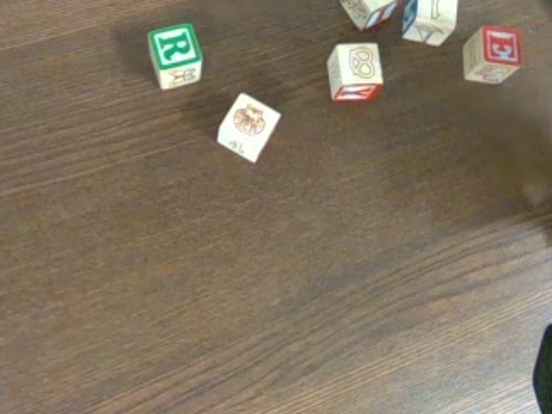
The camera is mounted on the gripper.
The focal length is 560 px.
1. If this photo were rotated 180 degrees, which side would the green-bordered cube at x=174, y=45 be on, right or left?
right
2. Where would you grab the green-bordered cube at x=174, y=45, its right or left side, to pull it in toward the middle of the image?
right
